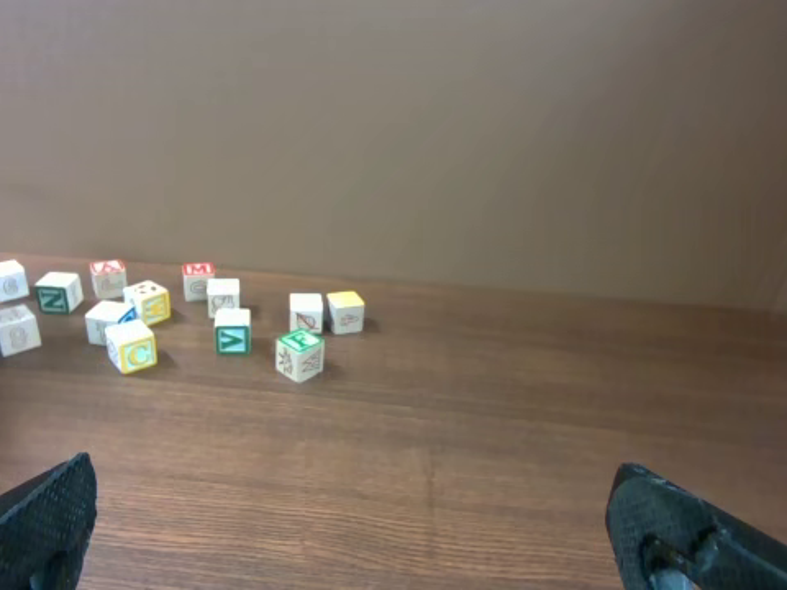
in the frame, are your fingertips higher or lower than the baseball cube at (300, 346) Lower.
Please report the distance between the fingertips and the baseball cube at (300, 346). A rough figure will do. approx 34 cm
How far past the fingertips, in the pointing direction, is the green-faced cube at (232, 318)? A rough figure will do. Approximately 35 cm.
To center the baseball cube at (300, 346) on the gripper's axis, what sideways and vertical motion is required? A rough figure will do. 4 cm to the left; 15 cm down.
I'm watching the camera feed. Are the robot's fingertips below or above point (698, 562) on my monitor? Above.
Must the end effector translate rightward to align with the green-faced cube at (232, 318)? No.
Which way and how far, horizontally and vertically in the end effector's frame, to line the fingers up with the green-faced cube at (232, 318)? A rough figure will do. 11 cm to the left; 14 cm down.
